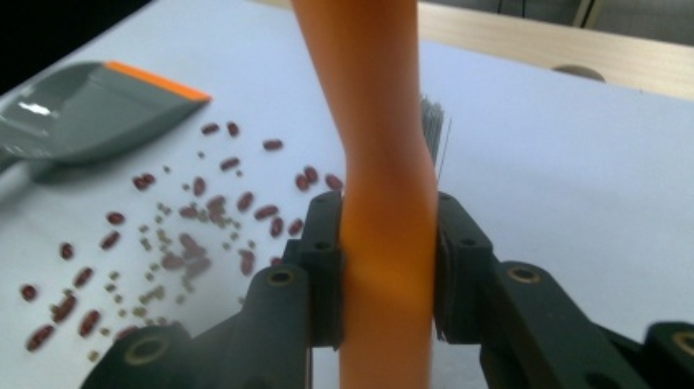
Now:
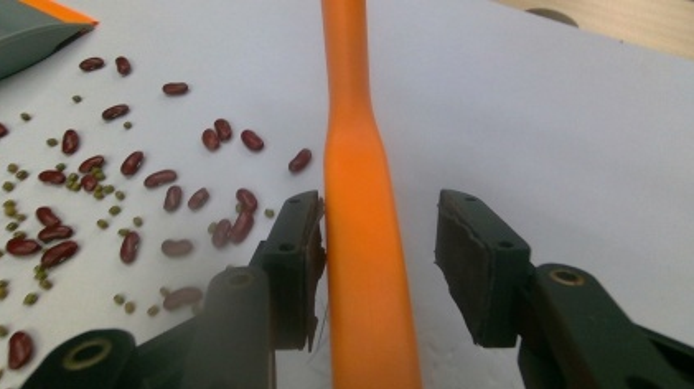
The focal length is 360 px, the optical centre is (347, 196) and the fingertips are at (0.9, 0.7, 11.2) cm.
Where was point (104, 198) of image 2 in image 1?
[226, 227]
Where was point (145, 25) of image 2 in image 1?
[247, 97]
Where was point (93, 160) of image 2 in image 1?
[215, 199]
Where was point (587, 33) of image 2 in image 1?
[610, 85]
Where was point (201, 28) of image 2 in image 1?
[289, 97]
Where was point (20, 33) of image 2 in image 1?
[165, 110]
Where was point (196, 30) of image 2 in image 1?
[285, 99]
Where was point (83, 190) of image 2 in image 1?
[210, 221]
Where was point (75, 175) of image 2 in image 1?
[203, 210]
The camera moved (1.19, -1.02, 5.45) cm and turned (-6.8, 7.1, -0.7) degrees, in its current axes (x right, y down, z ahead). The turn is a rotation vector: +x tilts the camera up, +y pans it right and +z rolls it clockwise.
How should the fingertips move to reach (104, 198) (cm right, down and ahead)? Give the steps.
Same point in image 1: (226, 227)
Lens distortion: small
With the camera's turn undone = (226, 227) rotated by (6.8, -7.1, 0.7) degrees = (174, 183)
Parallax in x = 174 − 104 = 70 px
Pixels from centre = 174 − 347 = -173 px
Depth = (focal length × move right − pixels from centre × move ahead) / parallax = (360 × 1.19 − (-173) × 5.45) / 70 = (428.4 − (-942.85)) / 70 = 1371.25 / 70 = 19.6 cm
Right of the camera ≈ -13.4 cm
Down from the camera ≈ 0.1 cm
From the fingertips = (right, down, depth) − fingertips = (-13.4, 0.1, 19.6) − (0.9, 0.7, 11.2) = (-14.3, -0.6, 8.4) cm
Between the fingers? no
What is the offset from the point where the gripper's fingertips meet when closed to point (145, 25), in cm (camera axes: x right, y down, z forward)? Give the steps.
Same point in image 1: (247, 97)
Lens distortion: small
With the camera's turn undone = (247, 97) rotated by (6.8, -7.1, 0.7) degrees = (193, 42)
Parallax in x = 193 − 145 = 48 px
Pixels from centre = 193 − 347 = -154 px
Depth = (focal length × move right − pixels from centre × move ahead) / parallax = (360 × 1.19 − (-154) × 5.45) / 48 = (428.4 − (-839.3)) / 48 = 1267.7 / 48 = 26.4 cm
Right of the camera ≈ -14.9 cm
Down from the camera ≈ -12.8 cm
From the fingertips = (right, down, depth) − fingertips = (-14.9, -12.8, 26.4) − (0.9, 0.7, 11.2) = (-15.8, -13.5, 15.2) cm
Between the fingers? no
